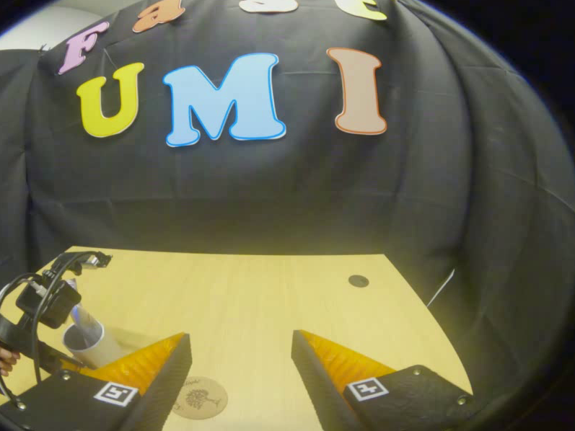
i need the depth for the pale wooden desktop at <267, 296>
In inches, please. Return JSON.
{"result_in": 18.8}
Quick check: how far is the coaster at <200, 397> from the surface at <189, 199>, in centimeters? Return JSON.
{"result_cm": 60.7}
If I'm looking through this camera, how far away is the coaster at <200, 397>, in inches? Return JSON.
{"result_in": 8.0}
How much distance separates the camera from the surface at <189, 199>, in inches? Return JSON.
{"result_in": 26.2}
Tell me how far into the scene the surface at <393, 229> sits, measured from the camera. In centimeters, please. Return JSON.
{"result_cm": 63.3}
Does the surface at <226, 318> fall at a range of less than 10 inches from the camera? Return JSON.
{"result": false}
